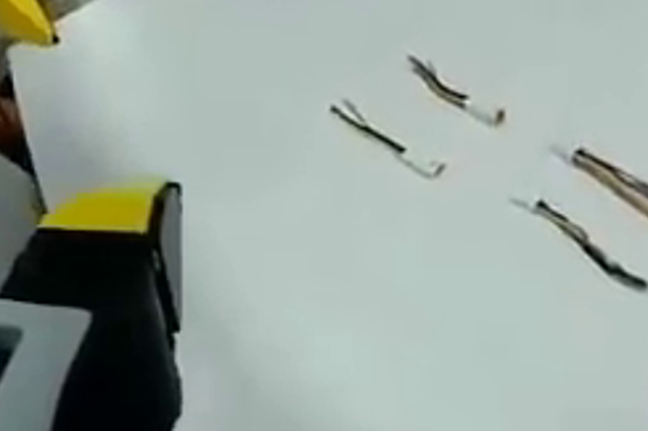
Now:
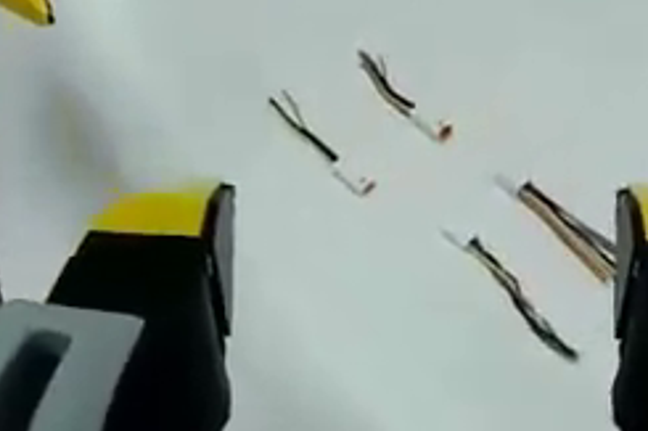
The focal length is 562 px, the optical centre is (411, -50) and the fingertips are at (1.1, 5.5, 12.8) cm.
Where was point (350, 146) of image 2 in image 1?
[414, 138]
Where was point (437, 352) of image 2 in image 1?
[522, 301]
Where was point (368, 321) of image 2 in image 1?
[456, 283]
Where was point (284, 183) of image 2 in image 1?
[354, 175]
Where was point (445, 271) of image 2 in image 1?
[515, 232]
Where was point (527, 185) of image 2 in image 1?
[580, 151]
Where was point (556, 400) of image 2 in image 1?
[626, 329]
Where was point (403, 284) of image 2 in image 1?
[482, 247]
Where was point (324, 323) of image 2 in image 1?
[414, 291]
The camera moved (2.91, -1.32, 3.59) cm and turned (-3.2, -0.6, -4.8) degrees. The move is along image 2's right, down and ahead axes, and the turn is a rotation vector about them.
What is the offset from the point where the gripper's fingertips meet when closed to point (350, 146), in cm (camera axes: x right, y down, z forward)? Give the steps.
Match in image 1: (414, 138)
Lens distortion: small
Corrected for the turn = (414, 138) rotated by (3.2, 0.6, 4.8) degrees = (406, 104)
Disparity in x = 406 − 350 = 56 px
Pixels from centre = 406 − 411 = -5 px
Depth = (focal length × move right − pixels from centre × move ahead) ÷ disparity = (562 × 2.91 − (-5) × 3.59) ÷ 56 = (1635.42 − (-17.95)) ÷ 56 = 1653.37 ÷ 56 = 29.5 cm
Right of the camera ≈ -3.4 cm
Down from the camera ≈ 10.9 cm
From the fingertips = (right, down, depth) − fingertips = (-3.4, 10.9, 29.5) − (1.1, 5.5, 12.8) = (-4.5, 5.4, 16.7) cm
Would the fingertips close on that exact spot? no
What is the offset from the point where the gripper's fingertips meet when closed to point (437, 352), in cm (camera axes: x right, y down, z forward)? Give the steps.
Match in image 1: (522, 301)
Lens distortion: too large to triangulate
Depth by eye ≈ 18.4 cm
Right of the camera ≈ 1.1 cm
Down from the camera ≈ 16.3 cm
From the fingertips = (right, down, depth) − fingertips = (1.1, 16.3, 18.4) − (1.1, 5.5, 12.8) = (0.0, 10.8, 5.6) cm
Would the fingertips close on that exact spot? no
